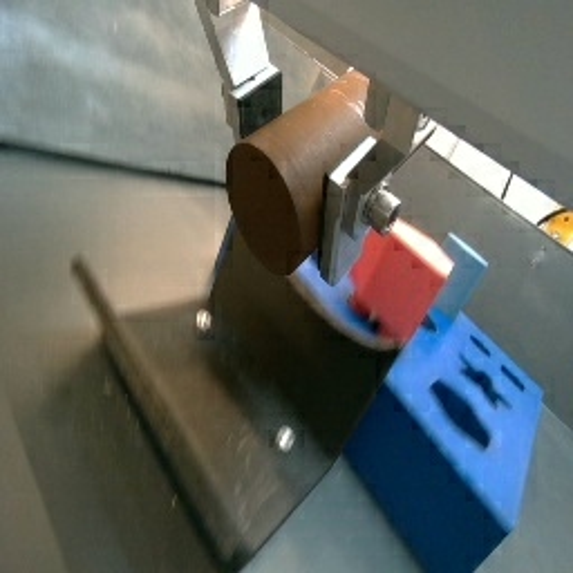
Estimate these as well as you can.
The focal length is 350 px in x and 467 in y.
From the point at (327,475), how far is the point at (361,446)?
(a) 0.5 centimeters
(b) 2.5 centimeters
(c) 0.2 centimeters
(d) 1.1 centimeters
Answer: b
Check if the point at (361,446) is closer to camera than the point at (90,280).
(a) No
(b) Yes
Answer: a
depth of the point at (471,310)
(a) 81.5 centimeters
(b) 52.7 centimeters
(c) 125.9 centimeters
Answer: b
